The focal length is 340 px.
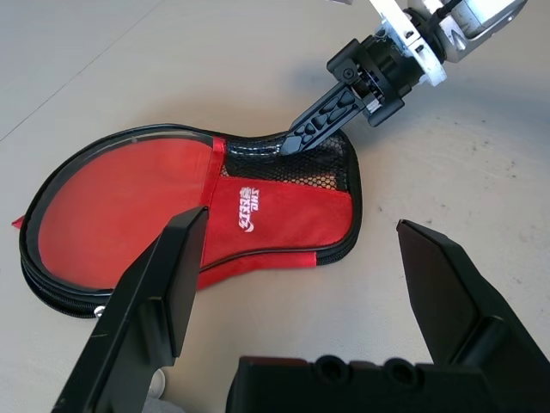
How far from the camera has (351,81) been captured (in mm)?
248

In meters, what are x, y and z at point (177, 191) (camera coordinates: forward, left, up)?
(0.296, 0.085, 0.015)

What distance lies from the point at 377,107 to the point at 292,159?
3.23 inches

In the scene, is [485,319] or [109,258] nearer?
[485,319]

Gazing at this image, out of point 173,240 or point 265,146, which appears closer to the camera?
point 173,240

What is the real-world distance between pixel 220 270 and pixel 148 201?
92 mm

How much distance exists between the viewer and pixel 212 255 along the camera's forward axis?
0.260 m

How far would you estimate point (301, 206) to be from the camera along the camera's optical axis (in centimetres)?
27.2

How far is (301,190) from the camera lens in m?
0.278

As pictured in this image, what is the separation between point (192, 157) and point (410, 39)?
19.8 centimetres

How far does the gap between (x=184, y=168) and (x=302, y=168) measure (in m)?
0.107

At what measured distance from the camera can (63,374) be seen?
23.6cm

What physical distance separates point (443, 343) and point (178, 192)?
247 mm

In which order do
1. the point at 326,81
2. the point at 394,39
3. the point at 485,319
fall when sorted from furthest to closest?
the point at 326,81 → the point at 394,39 → the point at 485,319

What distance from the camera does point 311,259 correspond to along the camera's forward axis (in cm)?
25.4

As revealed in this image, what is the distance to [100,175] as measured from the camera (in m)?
0.306

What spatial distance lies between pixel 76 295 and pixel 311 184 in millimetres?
197

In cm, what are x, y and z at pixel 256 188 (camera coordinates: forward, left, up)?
(28.2, 1.5, 1.6)

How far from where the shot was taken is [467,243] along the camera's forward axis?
25.8 cm

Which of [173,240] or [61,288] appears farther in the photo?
[61,288]

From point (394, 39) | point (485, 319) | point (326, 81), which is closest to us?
point (485, 319)

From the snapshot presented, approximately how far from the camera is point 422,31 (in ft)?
0.750

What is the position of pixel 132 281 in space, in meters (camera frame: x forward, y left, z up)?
(0.083, 0.035, -0.018)
